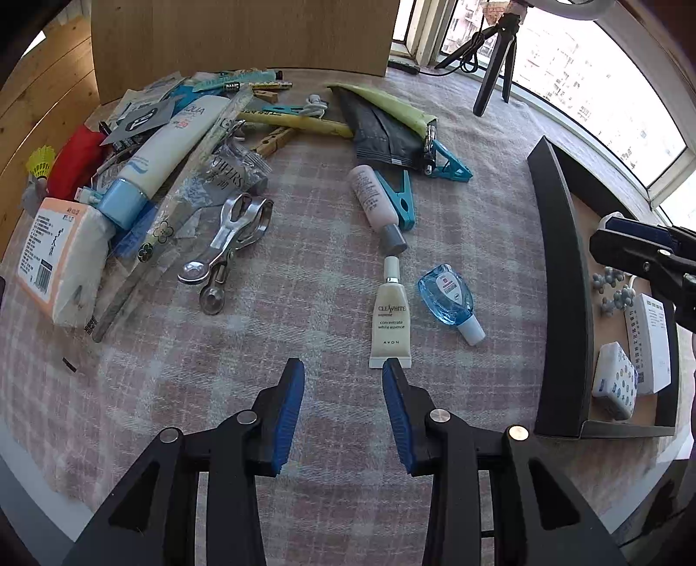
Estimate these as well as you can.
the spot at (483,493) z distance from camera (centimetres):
12
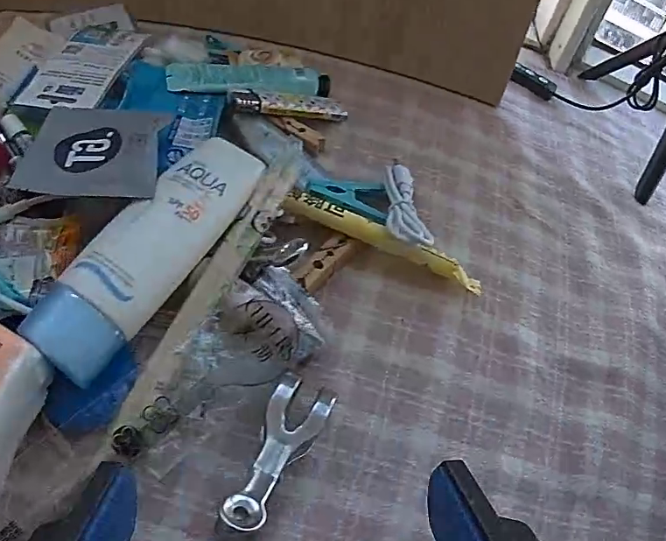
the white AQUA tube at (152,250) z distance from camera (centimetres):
23
